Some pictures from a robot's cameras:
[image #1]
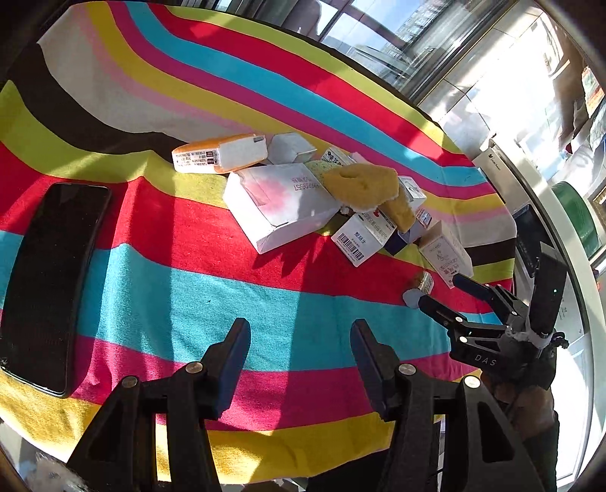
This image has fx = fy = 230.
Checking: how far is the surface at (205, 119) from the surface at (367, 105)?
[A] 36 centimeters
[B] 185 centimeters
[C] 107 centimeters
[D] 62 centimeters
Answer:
[A] 36 centimeters
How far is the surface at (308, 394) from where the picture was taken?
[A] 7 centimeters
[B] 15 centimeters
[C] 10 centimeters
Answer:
[B] 15 centimeters
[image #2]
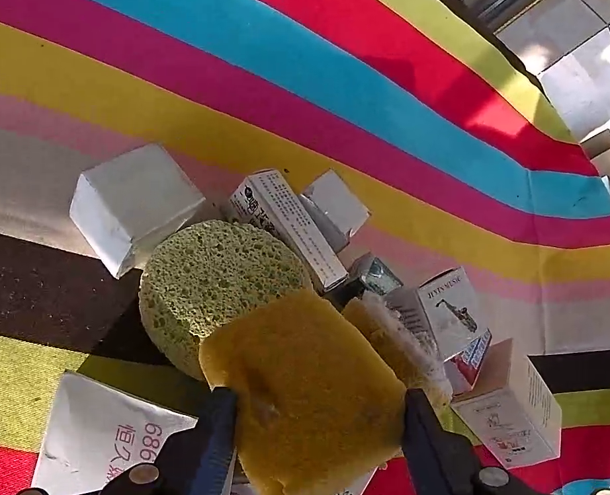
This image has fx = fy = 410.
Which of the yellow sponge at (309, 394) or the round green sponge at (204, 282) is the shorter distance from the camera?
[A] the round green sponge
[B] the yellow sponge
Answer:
[B] the yellow sponge
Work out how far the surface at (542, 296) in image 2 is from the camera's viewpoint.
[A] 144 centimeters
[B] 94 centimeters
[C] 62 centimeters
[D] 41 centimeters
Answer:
[D] 41 centimeters
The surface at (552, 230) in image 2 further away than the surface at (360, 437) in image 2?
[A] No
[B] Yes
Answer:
[B] Yes
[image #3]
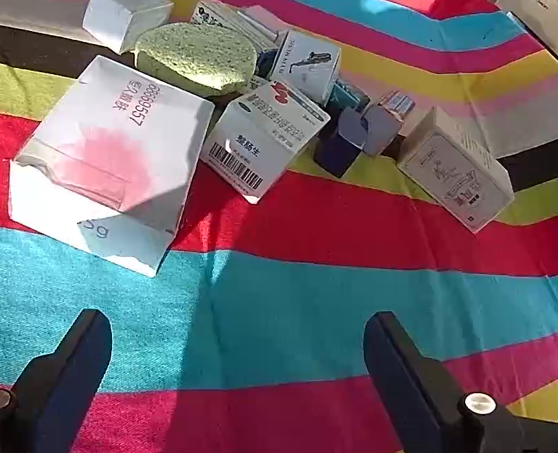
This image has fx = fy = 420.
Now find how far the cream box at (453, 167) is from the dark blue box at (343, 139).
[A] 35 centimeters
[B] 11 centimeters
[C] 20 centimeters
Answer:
[B] 11 centimeters
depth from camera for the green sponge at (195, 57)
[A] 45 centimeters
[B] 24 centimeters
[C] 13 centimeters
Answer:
[B] 24 centimeters
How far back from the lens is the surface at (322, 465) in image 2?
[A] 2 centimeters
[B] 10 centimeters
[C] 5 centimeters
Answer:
[B] 10 centimeters
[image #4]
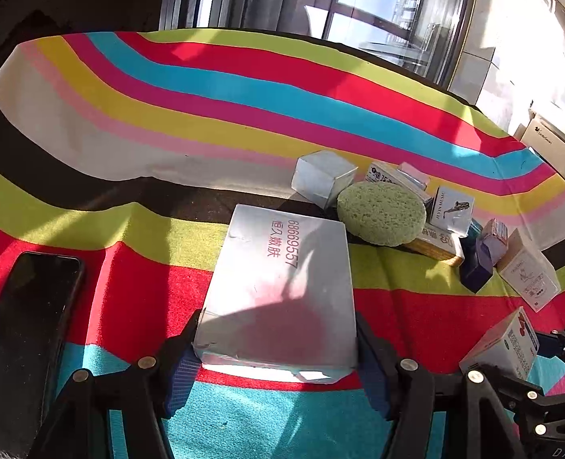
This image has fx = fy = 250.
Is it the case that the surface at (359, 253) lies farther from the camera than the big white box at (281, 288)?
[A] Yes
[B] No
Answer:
[A] Yes
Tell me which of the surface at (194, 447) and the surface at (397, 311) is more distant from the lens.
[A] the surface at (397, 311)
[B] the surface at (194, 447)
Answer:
[A] the surface at (397, 311)
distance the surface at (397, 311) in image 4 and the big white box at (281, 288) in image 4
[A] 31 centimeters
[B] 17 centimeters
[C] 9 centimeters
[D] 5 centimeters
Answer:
[C] 9 centimeters
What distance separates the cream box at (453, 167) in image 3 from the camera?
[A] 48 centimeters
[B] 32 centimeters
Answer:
[B] 32 centimeters
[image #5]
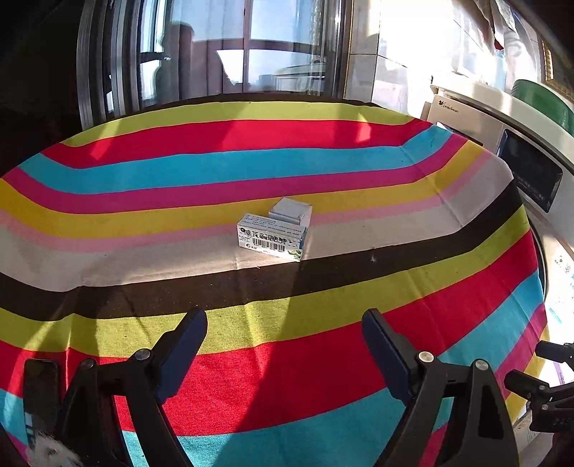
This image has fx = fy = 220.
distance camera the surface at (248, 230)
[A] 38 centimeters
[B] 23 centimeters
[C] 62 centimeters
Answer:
[B] 23 centimeters
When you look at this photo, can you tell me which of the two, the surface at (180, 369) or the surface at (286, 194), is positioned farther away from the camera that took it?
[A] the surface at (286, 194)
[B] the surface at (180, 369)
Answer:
[A] the surface at (286, 194)
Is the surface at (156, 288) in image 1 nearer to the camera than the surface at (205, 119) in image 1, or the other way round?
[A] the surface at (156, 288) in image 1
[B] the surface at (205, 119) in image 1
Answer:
[A] the surface at (156, 288) in image 1
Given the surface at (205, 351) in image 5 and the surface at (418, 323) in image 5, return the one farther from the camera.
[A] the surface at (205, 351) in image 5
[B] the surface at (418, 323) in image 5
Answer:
[B] the surface at (418, 323) in image 5
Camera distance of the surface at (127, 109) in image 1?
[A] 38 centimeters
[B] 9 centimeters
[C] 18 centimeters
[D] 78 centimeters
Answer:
[C] 18 centimeters
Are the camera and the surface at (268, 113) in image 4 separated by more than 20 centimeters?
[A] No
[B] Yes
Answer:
[B] Yes
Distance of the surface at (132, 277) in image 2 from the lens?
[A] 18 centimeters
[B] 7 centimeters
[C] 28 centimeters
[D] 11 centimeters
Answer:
[A] 18 centimeters
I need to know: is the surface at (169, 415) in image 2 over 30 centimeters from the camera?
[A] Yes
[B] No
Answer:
[B] No
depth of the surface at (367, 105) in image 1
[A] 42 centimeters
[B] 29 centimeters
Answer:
[A] 42 centimeters
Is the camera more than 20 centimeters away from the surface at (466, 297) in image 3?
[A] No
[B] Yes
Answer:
[B] Yes
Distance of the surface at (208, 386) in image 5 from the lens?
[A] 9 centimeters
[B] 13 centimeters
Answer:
[B] 13 centimeters
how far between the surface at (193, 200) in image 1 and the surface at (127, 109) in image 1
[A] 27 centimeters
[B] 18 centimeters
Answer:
[B] 18 centimeters
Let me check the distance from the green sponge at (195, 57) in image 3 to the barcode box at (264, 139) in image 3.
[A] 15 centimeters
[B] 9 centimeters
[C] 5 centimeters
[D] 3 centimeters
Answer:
[B] 9 centimeters
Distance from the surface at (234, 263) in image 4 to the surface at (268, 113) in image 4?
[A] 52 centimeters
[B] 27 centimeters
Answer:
[B] 27 centimeters
